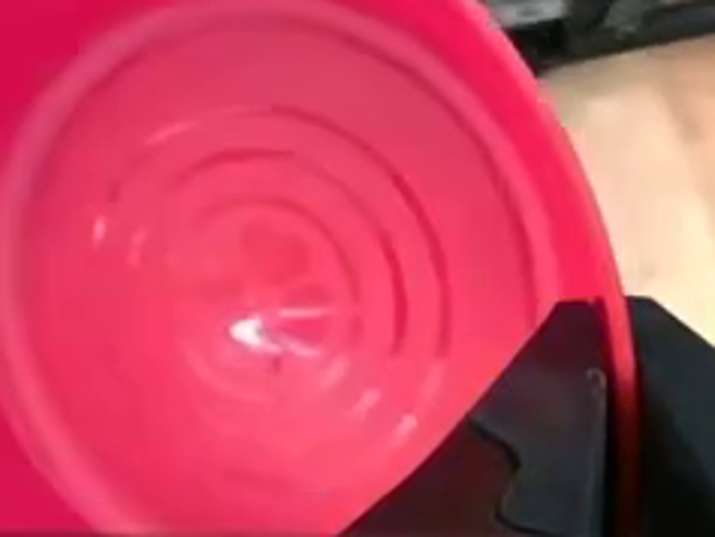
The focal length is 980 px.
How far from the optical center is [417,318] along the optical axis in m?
0.154

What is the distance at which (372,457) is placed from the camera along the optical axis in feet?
0.515

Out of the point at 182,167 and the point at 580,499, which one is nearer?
the point at 580,499

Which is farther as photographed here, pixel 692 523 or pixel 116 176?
pixel 116 176

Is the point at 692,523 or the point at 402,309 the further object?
the point at 402,309

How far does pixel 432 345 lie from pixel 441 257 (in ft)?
0.046

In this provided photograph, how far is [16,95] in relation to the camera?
0.509 feet

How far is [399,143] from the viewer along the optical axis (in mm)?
146

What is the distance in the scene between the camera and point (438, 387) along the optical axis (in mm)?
153

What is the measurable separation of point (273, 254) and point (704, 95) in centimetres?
53.0

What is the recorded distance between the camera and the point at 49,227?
165 millimetres

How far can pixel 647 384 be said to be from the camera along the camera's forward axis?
0.084m

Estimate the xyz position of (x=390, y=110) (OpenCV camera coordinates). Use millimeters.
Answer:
(5, -24, 145)

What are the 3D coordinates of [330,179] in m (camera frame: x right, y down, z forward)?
(-0.004, -0.014, 0.153)

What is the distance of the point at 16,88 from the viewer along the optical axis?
0.507ft

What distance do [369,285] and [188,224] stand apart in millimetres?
31

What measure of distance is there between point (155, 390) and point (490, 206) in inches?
2.50

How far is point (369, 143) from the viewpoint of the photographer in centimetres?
14.8

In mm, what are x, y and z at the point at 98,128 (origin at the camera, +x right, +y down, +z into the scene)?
(-40, -22, 159)

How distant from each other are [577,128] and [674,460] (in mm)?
575

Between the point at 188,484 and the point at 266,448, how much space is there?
1.4 cm
